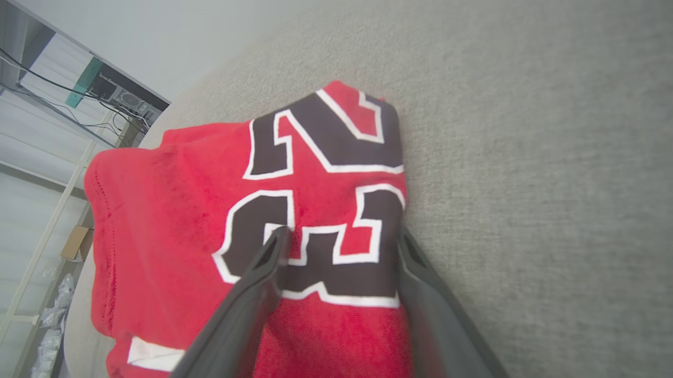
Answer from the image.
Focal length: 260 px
(1) I'd like the distance from the camera to the point at <558, 153>.
Solution: 8 centimeters.
(2) Estimate how far the point at <308, 325> lies from the red garment at <184, 209> in the physical scene.
Solution: About 9 centimeters, straight-line.
(3) Depth reading at the red garment at <184, 209>?
Solution: I'd say 13 centimeters.
(4) Work out how far the point at <589, 50> is from the camera's viewpoint.
Solution: The depth is 8 centimeters.
(5) Which is nearest the camera out of the point at <462, 198> and the point at <70, 209>?
Solution: I'd say the point at <462, 198>.
